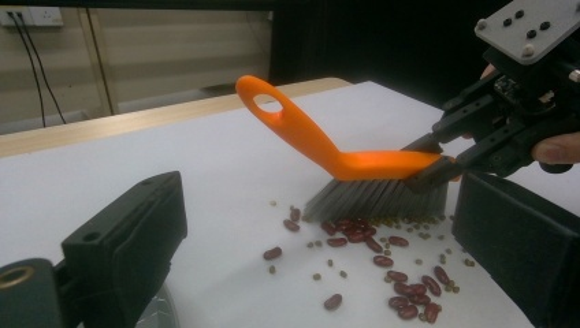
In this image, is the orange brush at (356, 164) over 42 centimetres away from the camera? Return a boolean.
false
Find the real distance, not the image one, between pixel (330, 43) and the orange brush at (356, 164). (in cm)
131
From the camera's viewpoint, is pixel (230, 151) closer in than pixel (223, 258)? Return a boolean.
false
